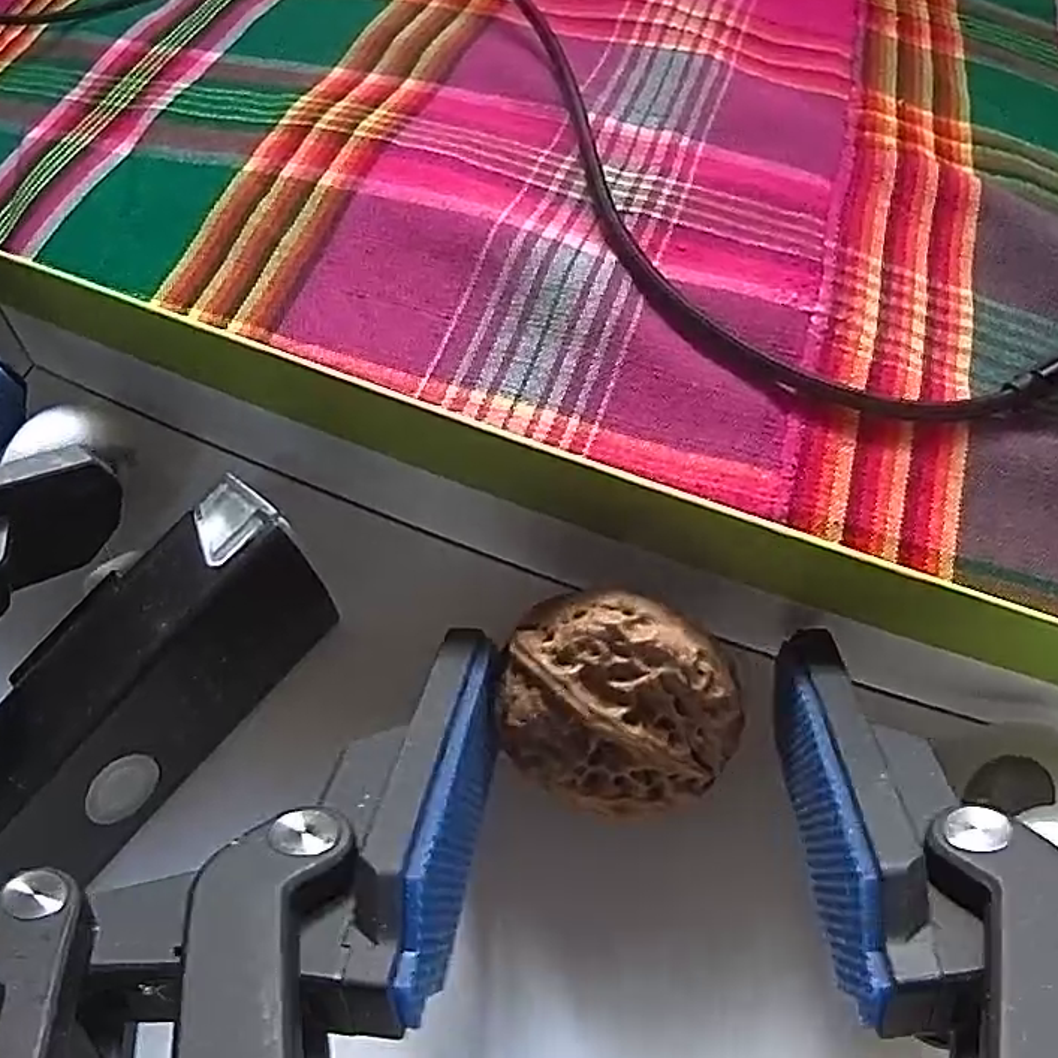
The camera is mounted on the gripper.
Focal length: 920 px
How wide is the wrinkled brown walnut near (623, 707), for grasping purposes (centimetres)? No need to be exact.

3 cm

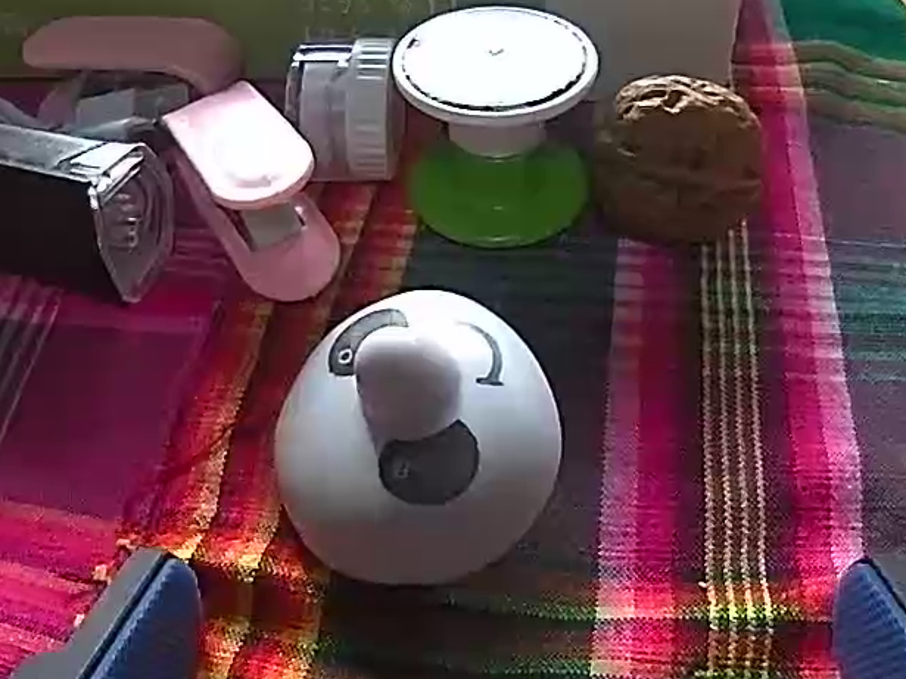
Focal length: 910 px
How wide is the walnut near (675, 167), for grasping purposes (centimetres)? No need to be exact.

3 cm

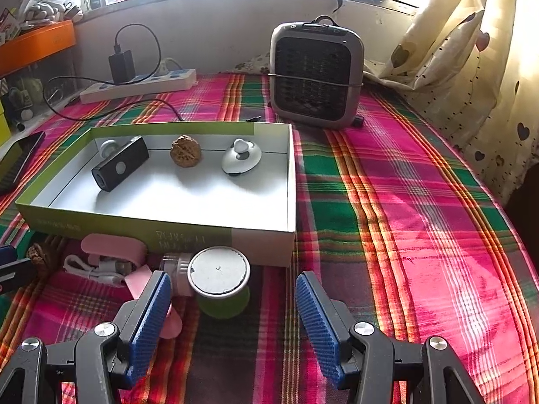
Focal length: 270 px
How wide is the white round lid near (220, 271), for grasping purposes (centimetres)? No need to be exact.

3 cm

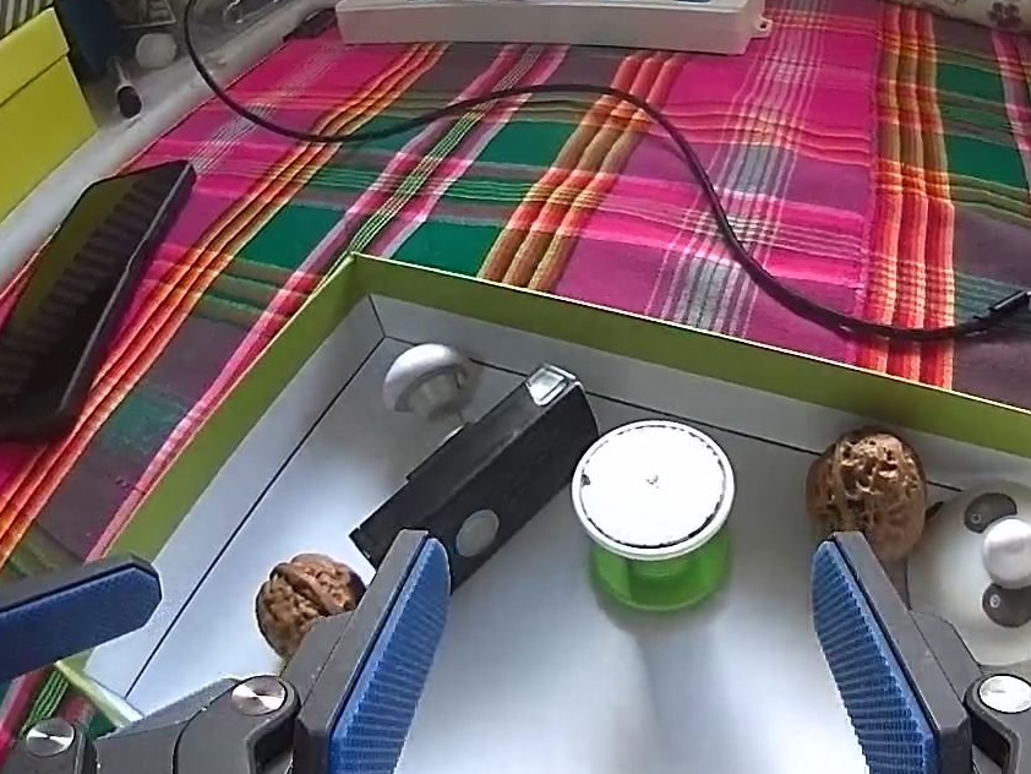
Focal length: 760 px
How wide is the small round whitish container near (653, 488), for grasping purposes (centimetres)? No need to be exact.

3 cm

